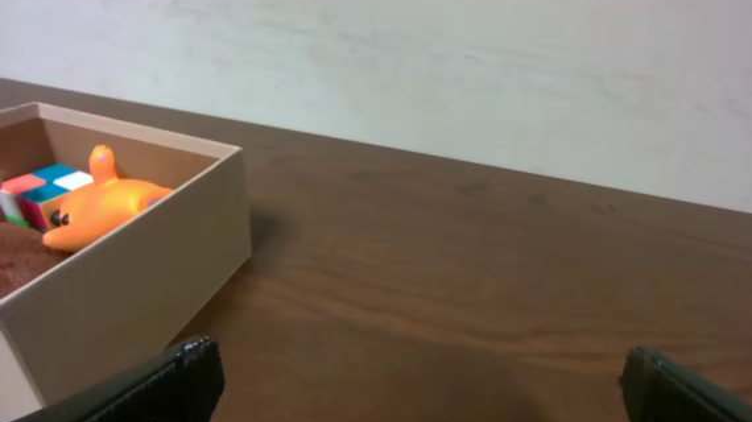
### How far must you still advance to be level with the orange-yellow toy?
around 17.4 cm

### Please say if the orange-yellow toy is on the left or right of the tool.
left

